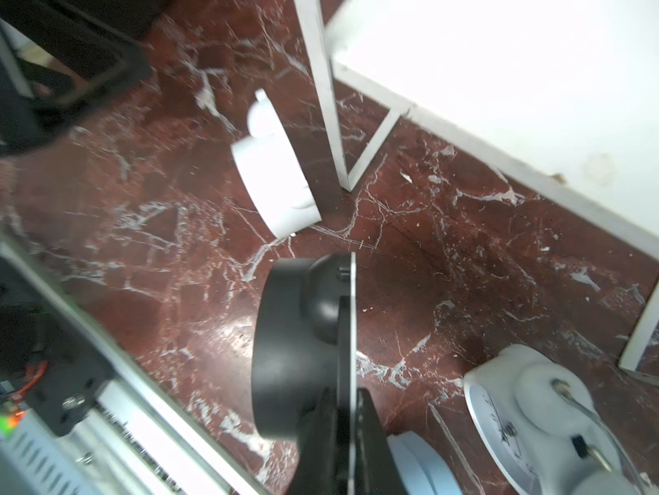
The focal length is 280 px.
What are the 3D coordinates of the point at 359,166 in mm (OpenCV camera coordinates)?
(32, -79, 288)

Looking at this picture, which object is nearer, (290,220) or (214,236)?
(290,220)

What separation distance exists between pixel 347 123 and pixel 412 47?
18.4 centimetres

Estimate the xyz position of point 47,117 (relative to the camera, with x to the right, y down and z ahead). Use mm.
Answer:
(-115, -50, 119)

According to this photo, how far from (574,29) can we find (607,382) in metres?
0.259

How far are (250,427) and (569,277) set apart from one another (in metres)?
0.320

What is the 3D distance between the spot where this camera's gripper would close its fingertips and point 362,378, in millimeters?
173

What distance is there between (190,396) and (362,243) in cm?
21.6

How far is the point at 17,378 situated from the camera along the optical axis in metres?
0.286

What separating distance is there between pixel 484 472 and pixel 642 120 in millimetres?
257

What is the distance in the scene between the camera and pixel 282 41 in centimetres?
33.2

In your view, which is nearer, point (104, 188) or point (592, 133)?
point (592, 133)

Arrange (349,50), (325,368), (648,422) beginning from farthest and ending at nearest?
(648,422), (349,50), (325,368)

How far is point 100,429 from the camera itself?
0.922 feet

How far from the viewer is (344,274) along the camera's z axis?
10.0 centimetres

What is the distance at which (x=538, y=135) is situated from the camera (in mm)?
108

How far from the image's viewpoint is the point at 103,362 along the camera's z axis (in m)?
0.291

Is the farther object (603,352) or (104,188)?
(104,188)

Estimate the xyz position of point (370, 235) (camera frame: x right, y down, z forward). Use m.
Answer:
(0.041, -0.011, 0.276)

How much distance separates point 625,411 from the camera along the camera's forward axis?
0.721ft

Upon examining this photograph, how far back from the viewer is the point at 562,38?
0.371 feet

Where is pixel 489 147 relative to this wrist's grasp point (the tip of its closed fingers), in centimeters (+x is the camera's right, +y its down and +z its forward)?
(6.1, -8.8, 1.6)

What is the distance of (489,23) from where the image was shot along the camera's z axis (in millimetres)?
119

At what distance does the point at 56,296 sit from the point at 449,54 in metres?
0.419

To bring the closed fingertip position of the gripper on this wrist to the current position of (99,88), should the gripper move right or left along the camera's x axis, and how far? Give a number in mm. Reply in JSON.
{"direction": "left", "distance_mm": 117}

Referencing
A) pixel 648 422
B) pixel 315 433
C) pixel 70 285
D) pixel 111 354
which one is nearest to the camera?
pixel 315 433

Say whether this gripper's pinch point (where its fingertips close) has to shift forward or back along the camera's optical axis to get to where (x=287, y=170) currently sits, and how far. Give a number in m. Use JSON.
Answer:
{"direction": "forward", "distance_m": 0.100}
